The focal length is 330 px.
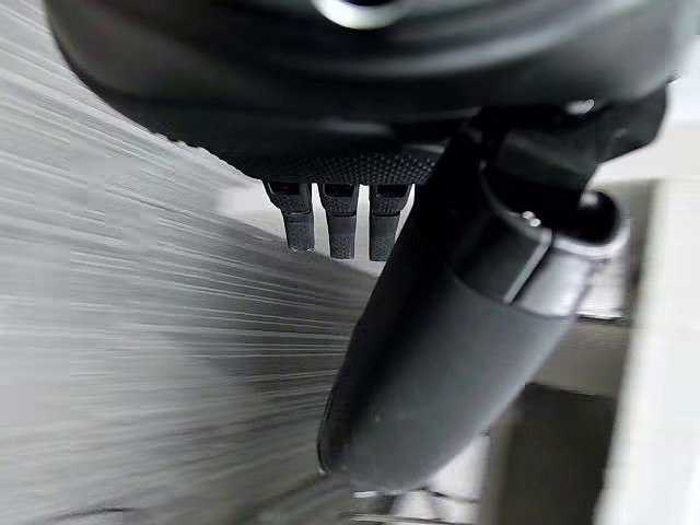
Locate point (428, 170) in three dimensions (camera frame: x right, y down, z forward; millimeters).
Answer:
(14, -25, 75)

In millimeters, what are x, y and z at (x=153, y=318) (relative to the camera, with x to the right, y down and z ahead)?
(-403, 78, 622)

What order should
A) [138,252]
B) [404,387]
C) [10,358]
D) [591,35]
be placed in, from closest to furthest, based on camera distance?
[591,35]
[404,387]
[10,358]
[138,252]

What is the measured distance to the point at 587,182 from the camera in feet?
0.163

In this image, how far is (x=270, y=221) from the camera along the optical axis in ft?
2.250

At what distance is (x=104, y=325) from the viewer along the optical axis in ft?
1.846

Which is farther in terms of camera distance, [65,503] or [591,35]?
[65,503]

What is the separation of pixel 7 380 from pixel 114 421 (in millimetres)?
175

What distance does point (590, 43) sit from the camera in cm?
3.8

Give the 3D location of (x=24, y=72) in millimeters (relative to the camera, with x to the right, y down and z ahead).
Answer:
(-487, -292, 450)

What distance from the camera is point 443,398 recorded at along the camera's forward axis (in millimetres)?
62

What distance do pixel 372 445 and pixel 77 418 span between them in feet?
2.300

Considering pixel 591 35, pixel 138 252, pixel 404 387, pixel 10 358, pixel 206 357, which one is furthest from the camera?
pixel 206 357

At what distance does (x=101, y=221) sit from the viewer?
0.546m

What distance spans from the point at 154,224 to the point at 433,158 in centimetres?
68.3

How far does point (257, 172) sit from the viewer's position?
0.081 metres

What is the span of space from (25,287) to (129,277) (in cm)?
13.6

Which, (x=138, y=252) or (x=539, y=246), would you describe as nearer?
(x=539, y=246)

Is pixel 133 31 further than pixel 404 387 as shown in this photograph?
No

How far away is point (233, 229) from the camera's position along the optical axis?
73.4 cm

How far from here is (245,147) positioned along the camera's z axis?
63mm

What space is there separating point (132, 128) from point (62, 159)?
4.76 inches

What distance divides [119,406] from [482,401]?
73.6 cm
